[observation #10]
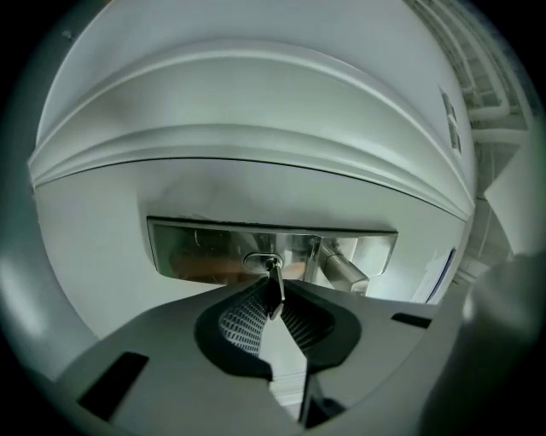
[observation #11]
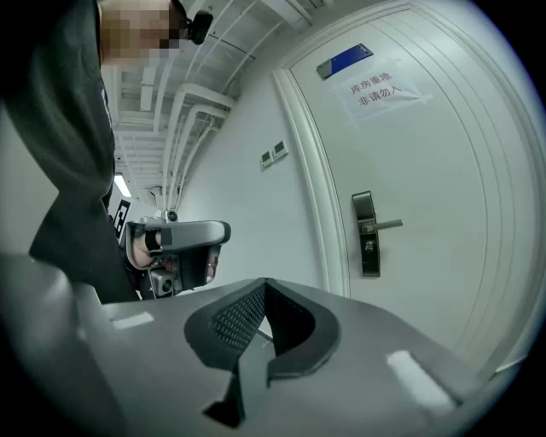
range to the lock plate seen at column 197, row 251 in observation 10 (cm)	10.6
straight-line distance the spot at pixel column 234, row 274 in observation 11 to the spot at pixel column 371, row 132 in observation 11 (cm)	141.3
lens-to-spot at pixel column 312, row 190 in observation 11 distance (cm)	54.7
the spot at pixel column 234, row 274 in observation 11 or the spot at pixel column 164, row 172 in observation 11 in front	spot at pixel column 234, row 274 in observation 11
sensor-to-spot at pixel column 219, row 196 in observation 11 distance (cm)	123.1
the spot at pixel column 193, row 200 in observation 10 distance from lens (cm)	10.8
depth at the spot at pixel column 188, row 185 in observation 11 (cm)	222.0
